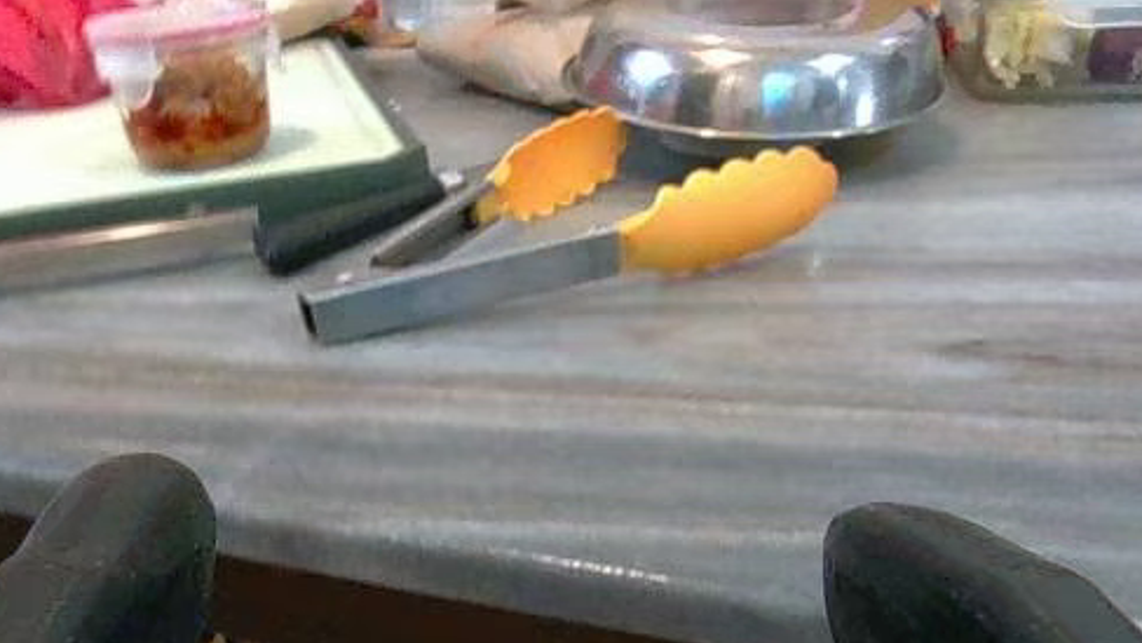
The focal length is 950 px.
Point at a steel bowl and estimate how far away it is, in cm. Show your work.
Pixel: (716, 59)
Edge pixels: (568, 67), (938, 53)
Size in pixels = √((938 − 568)² + (67 − 53)²) = 370 px
Real size ≈ 16.2 cm
Depth = focal length × real size ÷ size in pixels = 950 × 16.2 ÷ 370 = 41.6 cm
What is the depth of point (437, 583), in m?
0.22
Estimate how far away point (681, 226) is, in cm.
30.9
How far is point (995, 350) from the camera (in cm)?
26.8
